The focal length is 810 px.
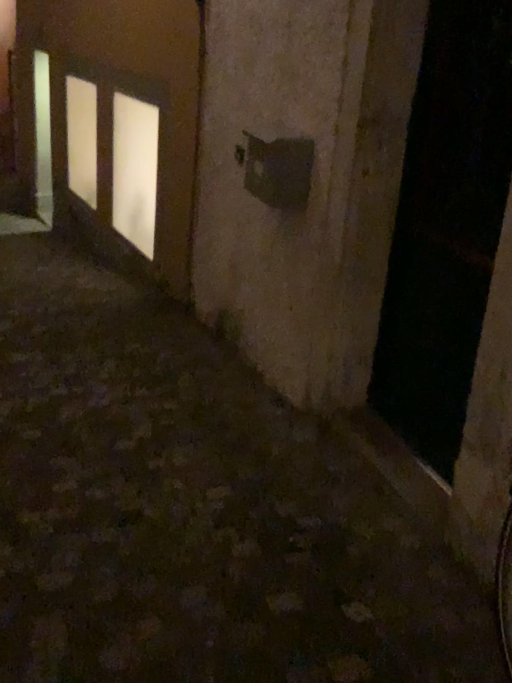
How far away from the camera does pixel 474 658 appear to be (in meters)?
1.98

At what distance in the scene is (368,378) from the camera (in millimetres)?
3399

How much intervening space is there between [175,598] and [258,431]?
1.24 m

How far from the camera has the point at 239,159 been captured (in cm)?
348

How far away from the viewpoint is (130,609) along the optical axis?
6.96ft

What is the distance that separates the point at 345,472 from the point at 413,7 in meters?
1.66

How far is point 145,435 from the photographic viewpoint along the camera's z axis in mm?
3261

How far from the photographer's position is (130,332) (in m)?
4.73

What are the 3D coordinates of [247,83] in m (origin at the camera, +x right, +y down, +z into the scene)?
(-0.04, -1.30, 4.05)

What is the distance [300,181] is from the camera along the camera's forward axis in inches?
127

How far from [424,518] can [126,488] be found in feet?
3.33

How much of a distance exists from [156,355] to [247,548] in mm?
2027

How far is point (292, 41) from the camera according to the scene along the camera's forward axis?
3.41 m

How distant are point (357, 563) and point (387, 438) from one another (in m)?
0.87

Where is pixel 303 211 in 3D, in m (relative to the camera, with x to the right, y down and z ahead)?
(0.20, -0.54, 3.34)

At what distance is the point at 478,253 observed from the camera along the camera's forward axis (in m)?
2.55

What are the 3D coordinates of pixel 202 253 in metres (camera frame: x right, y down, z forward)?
(-0.33, -0.54, 4.94)
